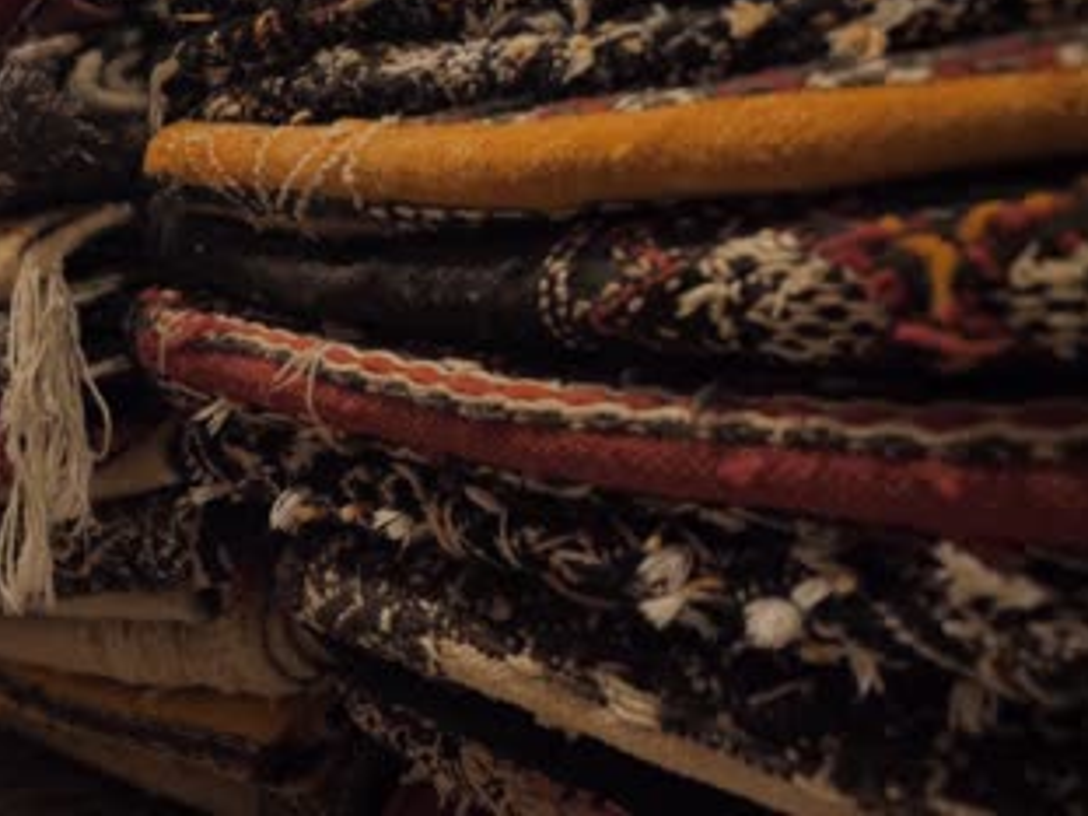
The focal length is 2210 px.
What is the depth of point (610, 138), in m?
0.911
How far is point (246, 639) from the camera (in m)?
1.223
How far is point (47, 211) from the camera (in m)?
1.279
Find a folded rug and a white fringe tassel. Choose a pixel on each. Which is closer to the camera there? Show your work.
Folded rug: at (54, 639), depth ≈ 135.0 cm
White fringe tassel: at (43, 432), depth ≈ 120.9 cm
Depths: 120.9 < 135.0
Closer to the camera: white fringe tassel
